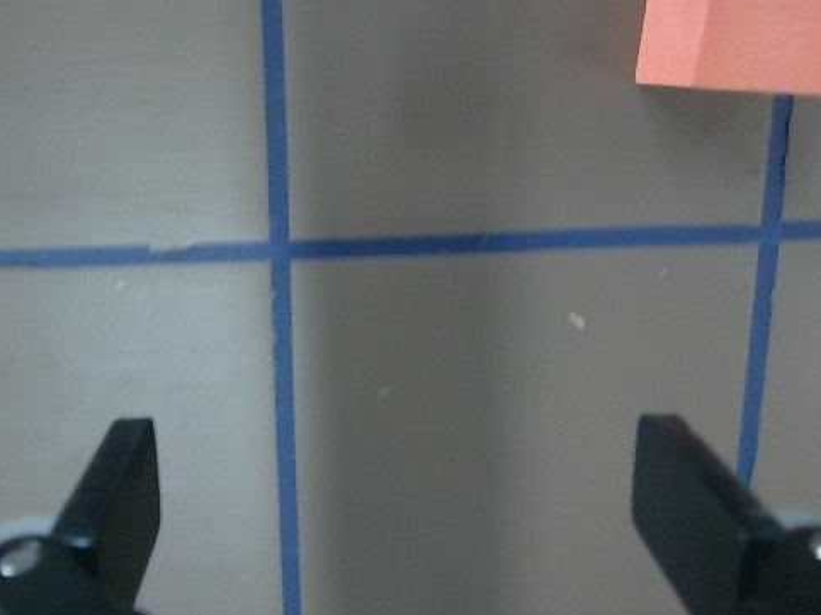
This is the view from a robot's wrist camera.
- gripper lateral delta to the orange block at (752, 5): right 14.3 cm
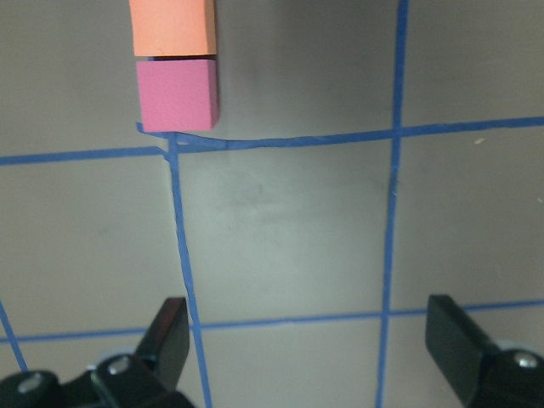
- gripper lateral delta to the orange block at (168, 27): left 10.2 cm
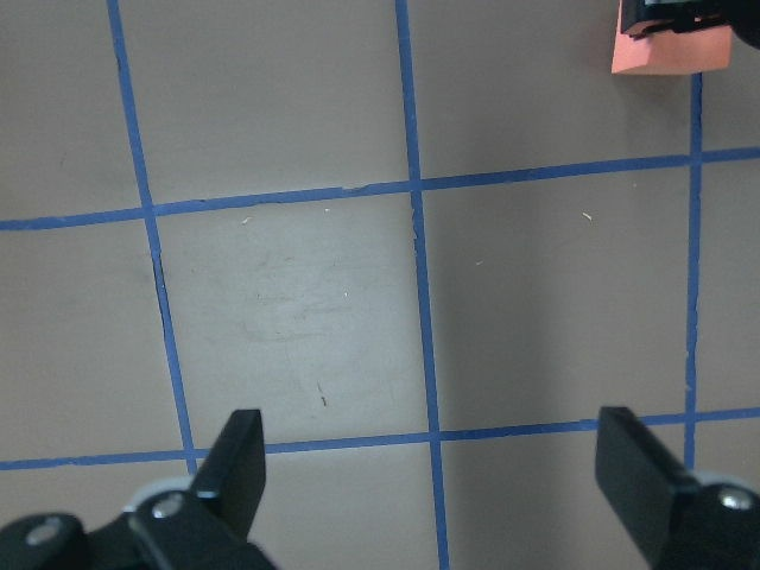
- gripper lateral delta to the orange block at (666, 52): right 18.3 cm
